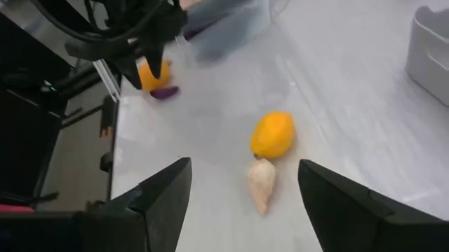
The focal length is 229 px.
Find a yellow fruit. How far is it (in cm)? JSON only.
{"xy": [273, 135], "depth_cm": 27.9}
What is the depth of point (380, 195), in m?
0.07
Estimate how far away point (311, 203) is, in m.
0.09
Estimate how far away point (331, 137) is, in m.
0.29
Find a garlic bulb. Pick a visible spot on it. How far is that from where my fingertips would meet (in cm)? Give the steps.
Where the fingertips would meet: at (248, 166), depth ~ 10.9 cm
Garlic bulb: at (261, 183), depth ~ 26.5 cm
Forward = object depth - fingertip depth = 26.5 - 10.9 = 15.6 cm
Right of the fingertips ~ 3.1 cm
Down from the fingertips ~ 4.7 cm
Distance = sqrt(forward**2 + right**2 + down**2) = sqrt(15.6**2 + 3.1**2 + 4.7**2) = 16.6 cm
